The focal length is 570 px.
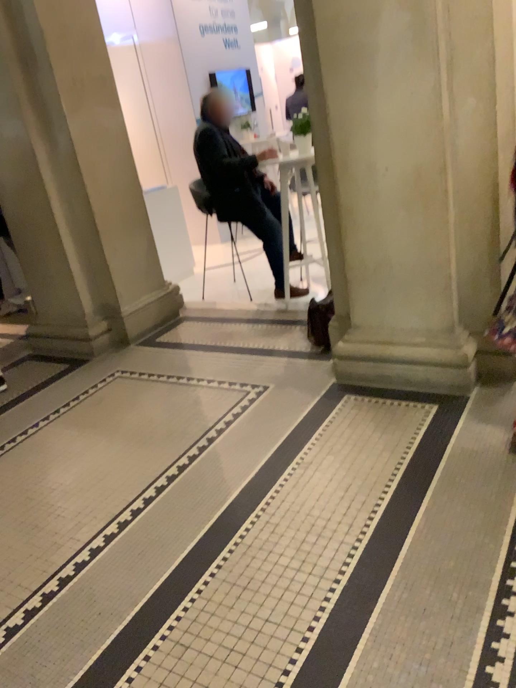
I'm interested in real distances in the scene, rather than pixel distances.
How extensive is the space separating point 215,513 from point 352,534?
0.57 m

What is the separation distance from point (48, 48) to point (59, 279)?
1519 mm

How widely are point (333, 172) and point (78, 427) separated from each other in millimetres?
1955

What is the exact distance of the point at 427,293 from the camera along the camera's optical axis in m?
2.84

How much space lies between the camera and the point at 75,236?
13.5 ft

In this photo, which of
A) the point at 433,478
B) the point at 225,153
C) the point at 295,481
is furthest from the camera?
the point at 225,153

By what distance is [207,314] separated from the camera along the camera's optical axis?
4.62m

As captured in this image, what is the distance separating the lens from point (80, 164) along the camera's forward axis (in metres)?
3.97

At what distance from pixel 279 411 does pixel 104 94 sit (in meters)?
2.60

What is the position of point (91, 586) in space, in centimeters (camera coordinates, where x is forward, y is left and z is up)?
(206, 60, -88)

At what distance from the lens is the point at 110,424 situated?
3191 mm

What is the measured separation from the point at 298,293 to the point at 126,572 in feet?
9.13

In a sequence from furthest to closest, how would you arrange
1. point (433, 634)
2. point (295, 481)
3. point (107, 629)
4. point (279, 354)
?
point (279, 354), point (295, 481), point (107, 629), point (433, 634)

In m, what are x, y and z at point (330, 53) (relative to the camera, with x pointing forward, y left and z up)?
(2.67, -0.33, 1.34)

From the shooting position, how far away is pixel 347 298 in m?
3.07

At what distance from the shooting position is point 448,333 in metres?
2.87

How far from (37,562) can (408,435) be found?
163 cm

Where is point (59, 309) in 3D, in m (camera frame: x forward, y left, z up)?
(4.30, 1.50, 0.25)

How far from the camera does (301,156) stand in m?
4.03

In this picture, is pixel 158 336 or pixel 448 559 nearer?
pixel 448 559

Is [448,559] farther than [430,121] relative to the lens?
No

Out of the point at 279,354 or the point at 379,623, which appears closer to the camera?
the point at 379,623

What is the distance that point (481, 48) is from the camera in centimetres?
253
